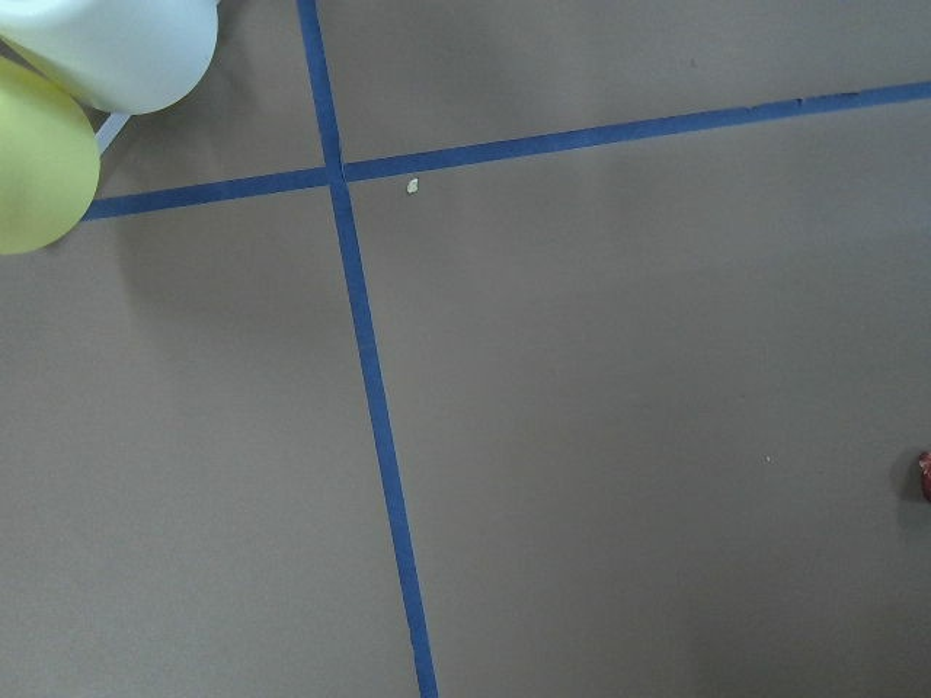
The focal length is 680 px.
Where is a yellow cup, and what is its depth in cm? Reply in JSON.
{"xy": [50, 159], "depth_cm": 24.3}
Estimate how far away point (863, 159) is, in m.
0.393
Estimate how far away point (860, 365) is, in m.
0.400
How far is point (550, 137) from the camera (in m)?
0.374
